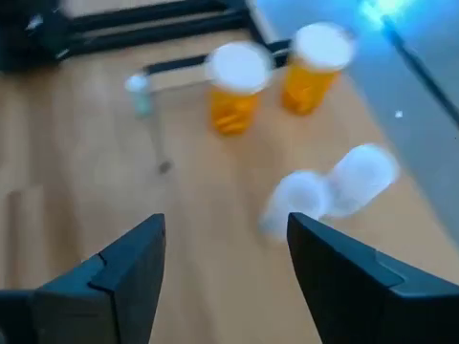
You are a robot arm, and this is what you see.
Question: After turning this image a quarter turn clockwise, is the white cap at (x=239, y=62) above or below the orange vial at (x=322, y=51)?
Answer: above

Question: Which side of the orange vial needs a block so the white cap at (x=239, y=62) can't slide sideways into it, right or left, from the camera's view?
Answer: left

